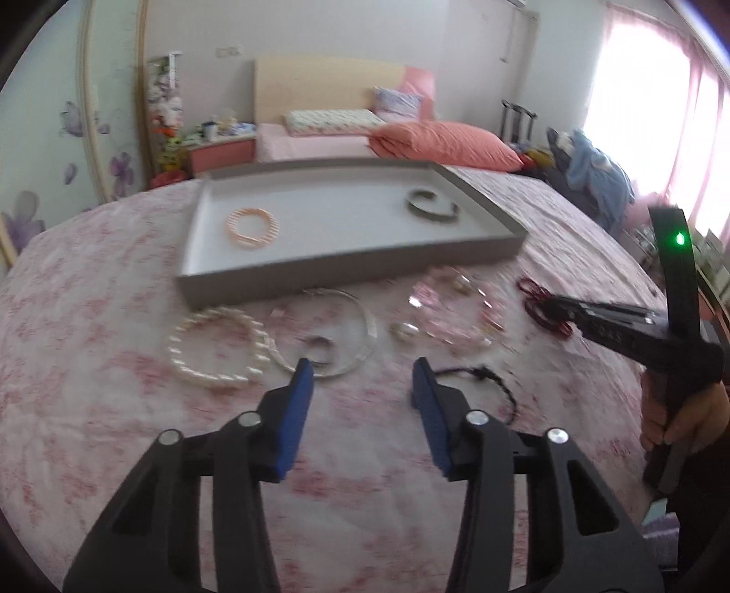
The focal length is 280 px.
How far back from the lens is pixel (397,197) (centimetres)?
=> 33.3 cm
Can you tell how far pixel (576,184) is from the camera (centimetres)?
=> 140.6 cm
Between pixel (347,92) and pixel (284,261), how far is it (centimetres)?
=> 219.6 cm
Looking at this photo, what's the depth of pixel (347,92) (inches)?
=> 68.2 in
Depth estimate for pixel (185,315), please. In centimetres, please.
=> 17.6 cm
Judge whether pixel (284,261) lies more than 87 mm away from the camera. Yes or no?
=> yes
